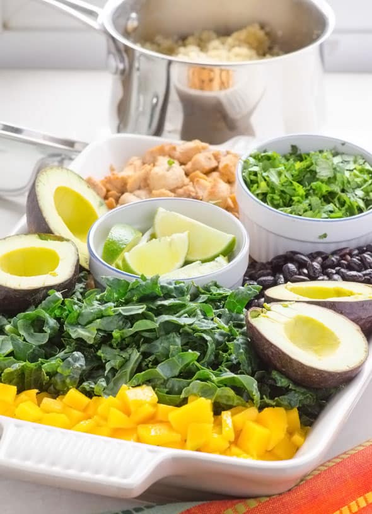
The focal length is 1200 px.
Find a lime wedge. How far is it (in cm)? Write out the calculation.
Pixel: (197, 236)
Edges: (155, 217), (229, 252)
Apparent size = √((229 − 155)² + (252 − 217)²) = 82 px
Real size ≈ 6.4 cm
Depth = focal length × real size ÷ apparent size = 1200 × 6.4 ÷ 82 = 93.7 cm
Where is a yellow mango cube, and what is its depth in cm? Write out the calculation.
Pixel: (191, 415)
Edges: (171, 425), (211, 405)
Apparent size = √((211 − 171)² + (425 − 405)²) = 45 px
Real size ≈ 2.9 cm
Depth = focal length × real size ÷ apparent size = 1200 × 2.9 ÷ 45 = 77.3 cm
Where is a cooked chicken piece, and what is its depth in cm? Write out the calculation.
Pixel: (167, 178)
Edges: (149, 179), (185, 176)
Apparent size = √((185 − 149)² + (179 − 176)²) = 36 px
Real size ≈ 3.1 cm
Depth = focal length × real size ÷ apparent size = 1200 × 3.1 ÷ 36 = 103.3 cm
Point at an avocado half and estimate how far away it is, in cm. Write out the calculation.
Pixel: (308, 342)
Edges: (246, 320), (363, 361)
Apparent size = √((363 − 246)² + (361 − 320)²) = 124 px
Real size ≈ 8.3 cm
Depth = focal length × real size ÷ apparent size = 1200 × 8.3 ÷ 124 = 80.3 cm
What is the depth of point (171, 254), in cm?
91.7
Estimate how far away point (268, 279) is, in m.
0.916
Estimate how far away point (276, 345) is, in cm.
79.7
